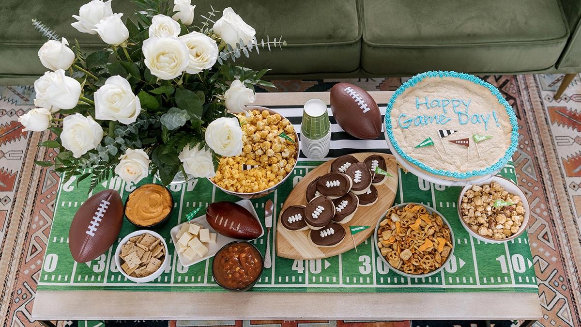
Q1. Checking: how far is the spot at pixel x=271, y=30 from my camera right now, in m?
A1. Approximately 1.739 m.

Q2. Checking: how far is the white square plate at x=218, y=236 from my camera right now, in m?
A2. Approximately 1.390 m.

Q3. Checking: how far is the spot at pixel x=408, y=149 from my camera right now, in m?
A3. Approximately 1.350 m.

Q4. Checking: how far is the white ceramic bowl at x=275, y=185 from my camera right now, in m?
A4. Approximately 1.353 m.

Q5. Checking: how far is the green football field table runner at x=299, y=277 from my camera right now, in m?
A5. Approximately 1.364 m.

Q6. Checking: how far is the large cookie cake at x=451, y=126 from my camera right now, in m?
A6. Approximately 1.367 m.

